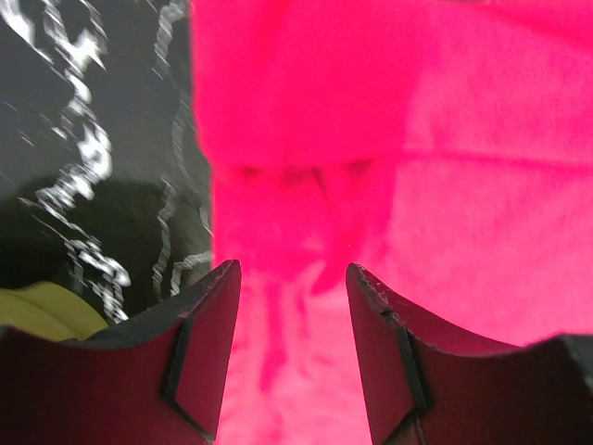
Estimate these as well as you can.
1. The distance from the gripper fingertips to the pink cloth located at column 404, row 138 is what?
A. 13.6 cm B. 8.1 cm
B
